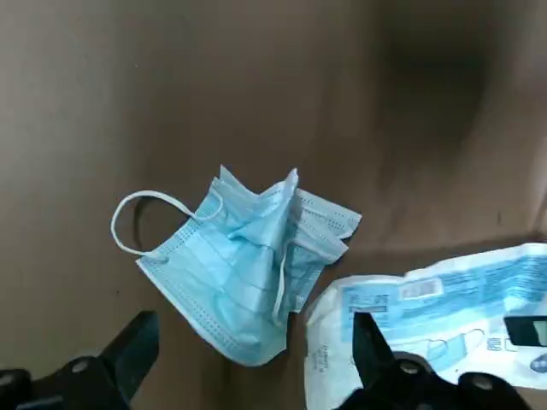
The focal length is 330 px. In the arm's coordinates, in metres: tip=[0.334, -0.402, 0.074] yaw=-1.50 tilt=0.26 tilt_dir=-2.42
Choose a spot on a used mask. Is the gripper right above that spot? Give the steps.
Used mask: at (249, 266)
Spot straight below the gripper: (253, 292)
Gap right in the image ≈ -0.001 m
Gap up in the image ≈ 0.009 m
Image right, in the arm's axes = (cos(yaw), sin(yaw)) = (cos(-1.50), sin(-1.50)) = (0.071, -0.997)
Image up, in the arm's axes = (-sin(yaw), cos(yaw)) = (0.997, 0.071)
Move = gap right × image right + gap up × image up = -0.001 × (0.071, -0.997) + 0.009 × (0.997, 0.071) = (0.009, 0.002) m
Target = tip + move = (0.334, -0.402) + (0.009, 0.002) = (0.343, -0.400) m
Length of the move = √(0.009² + 0.002²) = 0.009 m
Lined up (within 0.02 m)? 0.009 < 0.02, so yes
